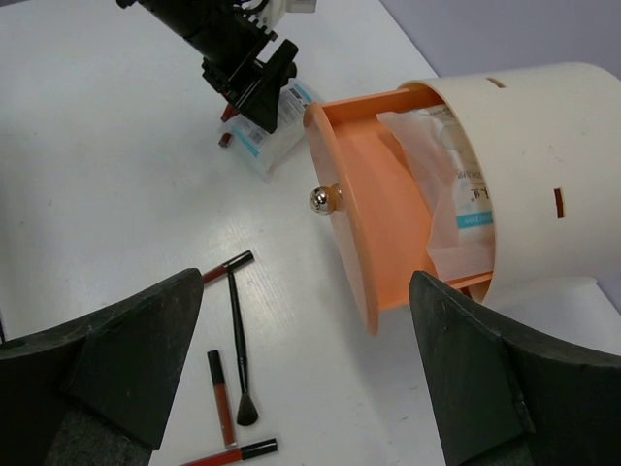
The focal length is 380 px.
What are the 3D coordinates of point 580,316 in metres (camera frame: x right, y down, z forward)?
(0.343, 0.114, 0.494)

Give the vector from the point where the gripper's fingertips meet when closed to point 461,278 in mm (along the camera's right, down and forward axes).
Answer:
(113, 17, 136)

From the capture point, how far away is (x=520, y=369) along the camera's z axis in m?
0.068

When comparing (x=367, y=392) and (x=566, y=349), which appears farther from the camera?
(x=367, y=392)

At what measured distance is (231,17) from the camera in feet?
1.279

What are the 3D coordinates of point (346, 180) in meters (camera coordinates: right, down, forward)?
(0.019, -0.034, 0.262)

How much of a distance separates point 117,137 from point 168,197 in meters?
0.127

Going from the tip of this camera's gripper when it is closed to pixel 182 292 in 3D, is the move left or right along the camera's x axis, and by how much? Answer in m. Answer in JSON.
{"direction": "left", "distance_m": 0.041}

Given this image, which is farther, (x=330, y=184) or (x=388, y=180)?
(x=388, y=180)

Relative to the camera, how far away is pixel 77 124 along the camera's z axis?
547 millimetres

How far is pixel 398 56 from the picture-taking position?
641 millimetres

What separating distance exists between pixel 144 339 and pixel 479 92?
0.303 metres

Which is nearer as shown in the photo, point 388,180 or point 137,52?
point 388,180

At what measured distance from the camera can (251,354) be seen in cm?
44.6

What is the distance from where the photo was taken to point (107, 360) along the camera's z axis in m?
0.085

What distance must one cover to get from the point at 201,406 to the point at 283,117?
37.4 cm

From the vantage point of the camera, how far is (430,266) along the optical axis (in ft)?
1.025

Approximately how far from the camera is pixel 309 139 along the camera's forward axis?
0.352 m

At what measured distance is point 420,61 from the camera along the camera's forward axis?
640 mm

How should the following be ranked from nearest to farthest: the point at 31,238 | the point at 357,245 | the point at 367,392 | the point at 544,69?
the point at 357,245 < the point at 544,69 < the point at 367,392 < the point at 31,238

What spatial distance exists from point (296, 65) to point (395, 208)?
0.388 meters

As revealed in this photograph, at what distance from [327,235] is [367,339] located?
14.2 cm

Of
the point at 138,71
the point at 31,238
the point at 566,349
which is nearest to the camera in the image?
the point at 566,349

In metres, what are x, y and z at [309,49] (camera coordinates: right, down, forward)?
(-0.017, -0.301, 0.633)

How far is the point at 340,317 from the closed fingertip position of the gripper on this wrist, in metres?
0.335

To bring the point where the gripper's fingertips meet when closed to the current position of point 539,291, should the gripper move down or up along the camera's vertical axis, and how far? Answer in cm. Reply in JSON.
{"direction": "down", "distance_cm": 3.3}

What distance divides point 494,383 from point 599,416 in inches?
1.00
